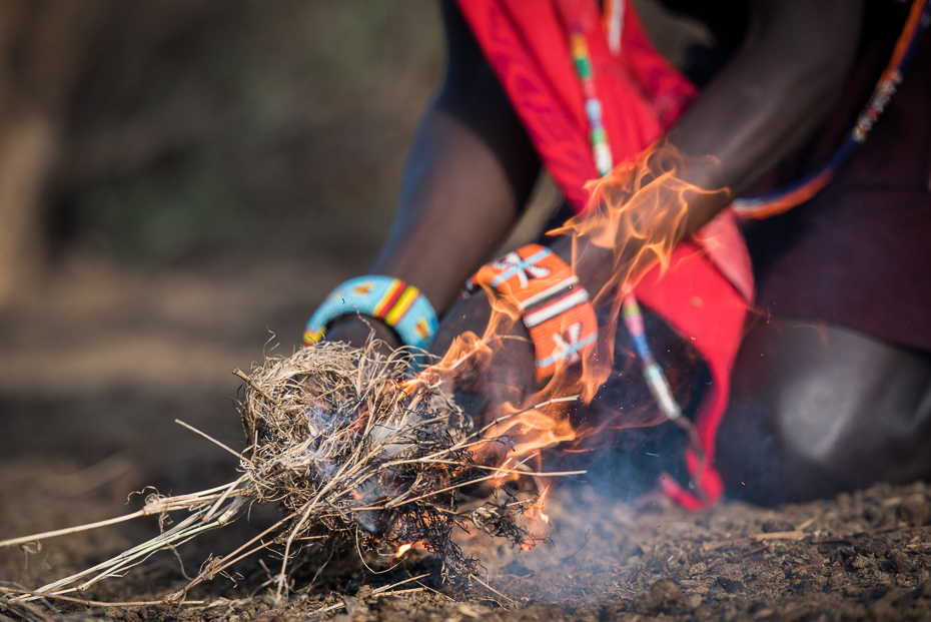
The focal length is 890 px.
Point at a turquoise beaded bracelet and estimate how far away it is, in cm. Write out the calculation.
Pixel: (378, 306)
Edge pixels: (320, 304), (435, 313)
Span in pixels = √((435 - 320)² + (313 - 304)²) = 115 px
True span ≈ 7.8 cm
Distance = focal length × true span / span in pixels = 890 × 7.8 / 115 = 60.4 cm
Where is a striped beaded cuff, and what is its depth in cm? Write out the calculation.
Pixel: (545, 303)
Edge pixels: (508, 253), (582, 356)
Span in pixels = √((582 - 508)² + (356 - 253)²) = 127 px
True span ≈ 7.8 cm
Distance = focal length × true span / span in pixels = 890 × 7.8 / 127 = 54.7 cm
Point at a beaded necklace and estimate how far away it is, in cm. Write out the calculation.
Pixel: (606, 168)
Edge pixels: (576, 27), (669, 418)
Span in pixels = √((669 - 576)² + (418 - 27)²) = 402 px
True span ≈ 28.1 cm
Distance = focal length × true span / span in pixels = 890 × 28.1 / 402 = 62.2 cm
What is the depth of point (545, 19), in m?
0.65
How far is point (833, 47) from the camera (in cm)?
60.9
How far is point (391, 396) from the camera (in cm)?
52.5
